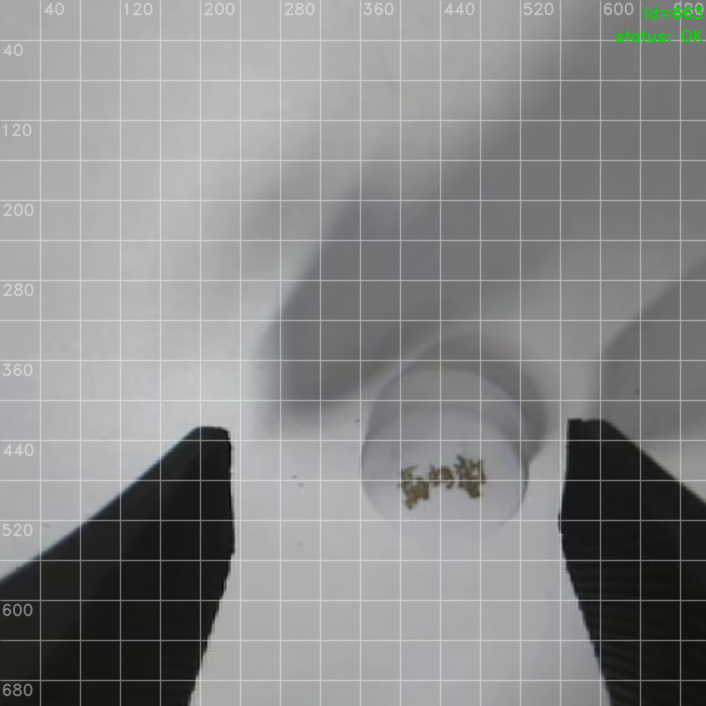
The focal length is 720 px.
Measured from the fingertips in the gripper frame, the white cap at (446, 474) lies 0.7 centimeters to the right, 0.9 centimeters up and 1.2 centimeters back.
